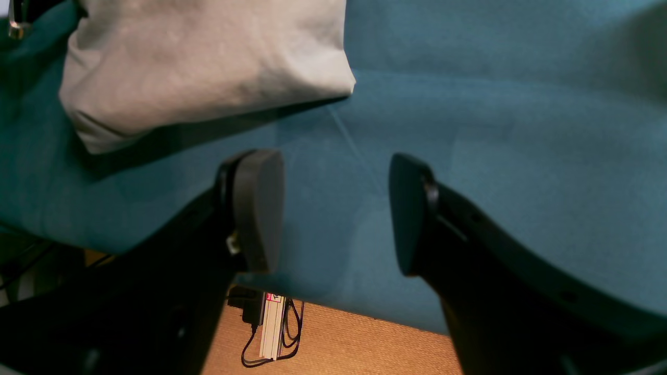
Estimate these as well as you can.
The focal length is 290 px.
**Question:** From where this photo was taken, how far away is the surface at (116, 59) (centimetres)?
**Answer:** 20.6 cm

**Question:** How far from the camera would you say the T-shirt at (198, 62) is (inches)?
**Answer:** 7.4 in

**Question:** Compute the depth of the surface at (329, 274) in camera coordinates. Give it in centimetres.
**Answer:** 19.9 cm

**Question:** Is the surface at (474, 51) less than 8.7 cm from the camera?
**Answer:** Nope

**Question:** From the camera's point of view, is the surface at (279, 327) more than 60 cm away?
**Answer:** Yep

